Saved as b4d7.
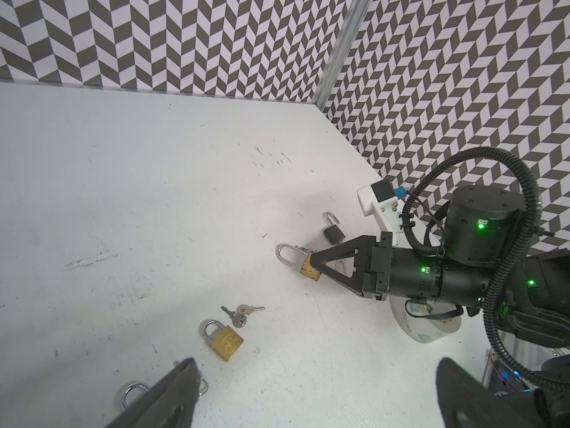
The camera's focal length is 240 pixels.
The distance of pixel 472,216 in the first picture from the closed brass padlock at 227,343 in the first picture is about 0.260m.
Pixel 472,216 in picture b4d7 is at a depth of 0.190m.
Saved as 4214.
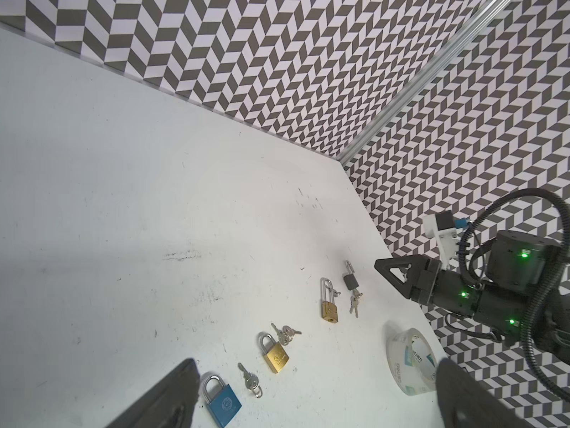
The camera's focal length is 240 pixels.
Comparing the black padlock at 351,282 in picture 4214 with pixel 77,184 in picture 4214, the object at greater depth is the black padlock at 351,282 in picture 4214.
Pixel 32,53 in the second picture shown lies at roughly 0.336m from the camera.
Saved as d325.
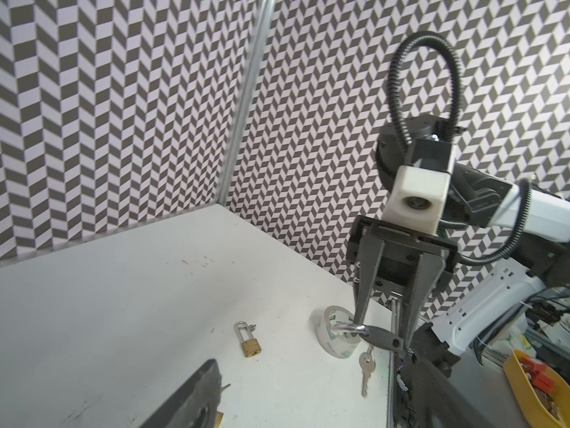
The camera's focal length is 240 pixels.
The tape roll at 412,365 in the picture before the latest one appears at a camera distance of 0.376m.
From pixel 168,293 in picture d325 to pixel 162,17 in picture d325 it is 0.512m.
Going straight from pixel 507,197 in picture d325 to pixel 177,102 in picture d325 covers 0.687m.
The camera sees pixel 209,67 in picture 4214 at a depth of 0.477m.
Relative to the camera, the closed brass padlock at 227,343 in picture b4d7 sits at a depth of 0.245m.
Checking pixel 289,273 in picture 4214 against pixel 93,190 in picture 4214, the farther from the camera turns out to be pixel 289,273 in picture 4214.
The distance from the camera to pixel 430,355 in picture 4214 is 0.426m.
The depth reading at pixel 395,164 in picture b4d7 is 0.656m.
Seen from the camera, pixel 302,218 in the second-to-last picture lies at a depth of 0.498m.
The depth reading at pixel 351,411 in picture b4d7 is 0.246m.
